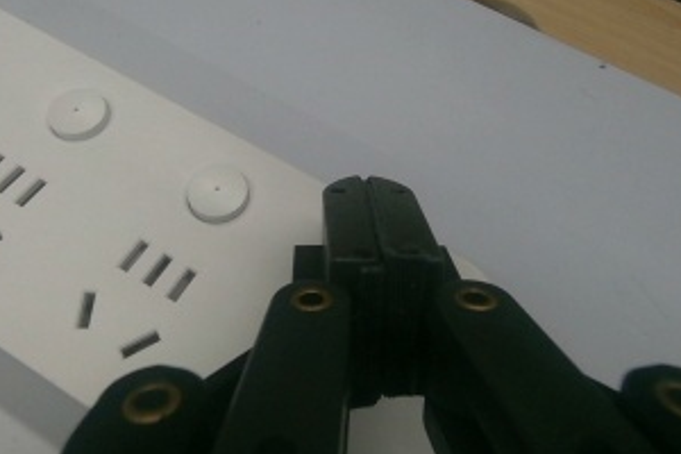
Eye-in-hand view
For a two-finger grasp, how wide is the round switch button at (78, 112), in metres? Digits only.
0.014
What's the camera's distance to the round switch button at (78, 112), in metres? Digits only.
0.120
